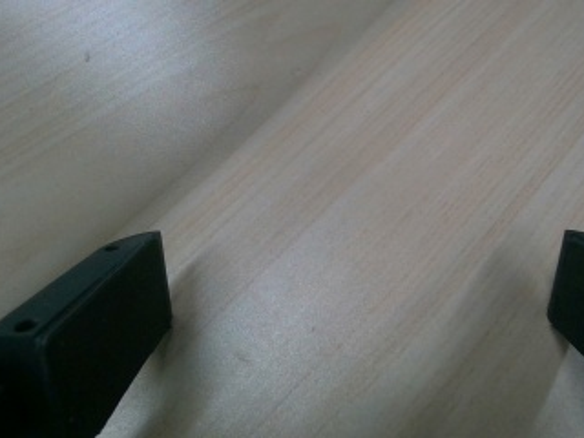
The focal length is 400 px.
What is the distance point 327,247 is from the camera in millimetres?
122

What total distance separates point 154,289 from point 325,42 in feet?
0.406

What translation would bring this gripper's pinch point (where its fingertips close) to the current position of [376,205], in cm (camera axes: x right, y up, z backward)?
(1.0, 1.2, -1.5)

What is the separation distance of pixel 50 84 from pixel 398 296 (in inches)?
6.06

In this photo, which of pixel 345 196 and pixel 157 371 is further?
pixel 345 196

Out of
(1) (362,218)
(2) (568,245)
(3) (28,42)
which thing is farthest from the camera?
(3) (28,42)

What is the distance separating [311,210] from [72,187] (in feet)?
0.265

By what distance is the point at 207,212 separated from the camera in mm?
130

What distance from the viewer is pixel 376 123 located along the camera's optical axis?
14.4 cm

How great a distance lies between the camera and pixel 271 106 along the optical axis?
0.150 meters

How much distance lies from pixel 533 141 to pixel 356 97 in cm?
6.6

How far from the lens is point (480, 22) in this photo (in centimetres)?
16.7

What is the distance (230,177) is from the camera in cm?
13.6

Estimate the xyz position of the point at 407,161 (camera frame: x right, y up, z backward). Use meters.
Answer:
(0.040, 0.020, -0.135)

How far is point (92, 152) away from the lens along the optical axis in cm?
14.4

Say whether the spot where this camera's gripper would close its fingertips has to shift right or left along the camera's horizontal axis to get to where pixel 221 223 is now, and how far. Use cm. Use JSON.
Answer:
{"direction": "left", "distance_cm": 4.0}

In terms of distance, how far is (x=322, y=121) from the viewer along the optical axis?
0.476 feet

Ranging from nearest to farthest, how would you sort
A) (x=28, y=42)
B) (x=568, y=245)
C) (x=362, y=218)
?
(x=568, y=245)
(x=362, y=218)
(x=28, y=42)

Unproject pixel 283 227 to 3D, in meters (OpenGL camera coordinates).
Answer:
(-0.002, -0.003, -0.126)

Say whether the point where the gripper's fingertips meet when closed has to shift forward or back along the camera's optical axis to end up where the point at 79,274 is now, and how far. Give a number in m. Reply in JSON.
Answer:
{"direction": "back", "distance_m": 0.039}

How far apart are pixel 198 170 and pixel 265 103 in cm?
3.7

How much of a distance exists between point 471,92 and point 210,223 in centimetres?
11.0

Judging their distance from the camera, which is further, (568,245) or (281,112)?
(281,112)

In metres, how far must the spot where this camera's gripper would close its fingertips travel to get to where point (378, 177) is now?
0.032

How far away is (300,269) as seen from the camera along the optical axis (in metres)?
0.119

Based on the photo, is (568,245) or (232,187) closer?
(568,245)

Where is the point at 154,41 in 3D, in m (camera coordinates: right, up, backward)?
(-0.058, 0.075, -0.171)
